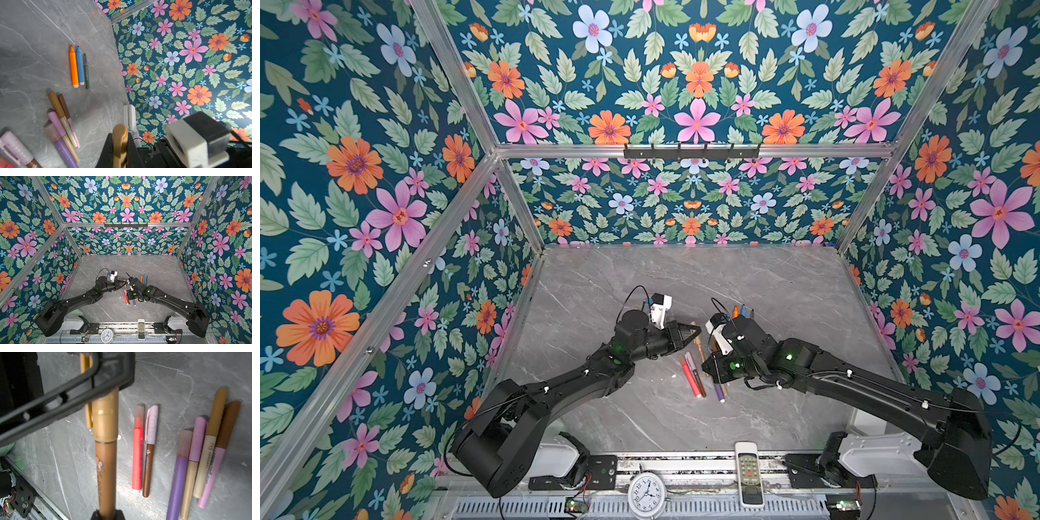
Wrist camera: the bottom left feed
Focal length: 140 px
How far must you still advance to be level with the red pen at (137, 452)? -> 0.129 meters
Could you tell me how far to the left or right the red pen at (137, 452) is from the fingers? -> Right: 0.053 meters
